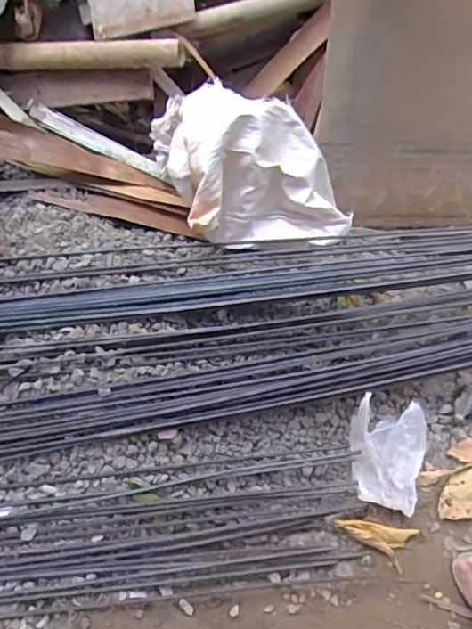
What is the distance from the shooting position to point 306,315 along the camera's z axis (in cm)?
118.4

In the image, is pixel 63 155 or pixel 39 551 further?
pixel 63 155

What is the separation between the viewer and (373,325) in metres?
1.179

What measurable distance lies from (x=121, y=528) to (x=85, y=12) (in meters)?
1.282

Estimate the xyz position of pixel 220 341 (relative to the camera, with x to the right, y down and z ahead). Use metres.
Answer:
(-0.036, 0.062, 1.141)

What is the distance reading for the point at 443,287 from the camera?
1225 millimetres

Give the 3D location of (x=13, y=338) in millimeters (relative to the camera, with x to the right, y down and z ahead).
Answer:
(-510, 54, 1144)

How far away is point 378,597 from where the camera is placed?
106.6 centimetres

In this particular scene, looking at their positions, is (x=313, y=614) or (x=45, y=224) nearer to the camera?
(x=313, y=614)

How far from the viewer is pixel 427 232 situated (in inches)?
51.21

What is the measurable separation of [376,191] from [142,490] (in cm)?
96.8

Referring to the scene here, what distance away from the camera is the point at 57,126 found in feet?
4.360

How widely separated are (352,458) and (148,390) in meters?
0.494

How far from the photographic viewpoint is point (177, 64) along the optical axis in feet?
4.111

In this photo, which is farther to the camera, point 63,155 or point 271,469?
point 63,155

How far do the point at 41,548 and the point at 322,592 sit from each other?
0.622 m

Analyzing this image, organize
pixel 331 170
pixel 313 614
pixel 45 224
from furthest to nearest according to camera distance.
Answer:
pixel 331 170 > pixel 45 224 > pixel 313 614

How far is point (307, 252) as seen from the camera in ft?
4.045

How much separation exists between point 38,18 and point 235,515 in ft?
4.265

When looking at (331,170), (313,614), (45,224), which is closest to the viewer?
(313,614)

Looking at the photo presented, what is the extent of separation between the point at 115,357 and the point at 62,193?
1.506 ft

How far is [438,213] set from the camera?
1.375 meters

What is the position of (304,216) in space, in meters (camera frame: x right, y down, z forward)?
(0.174, -0.249, 1.275)
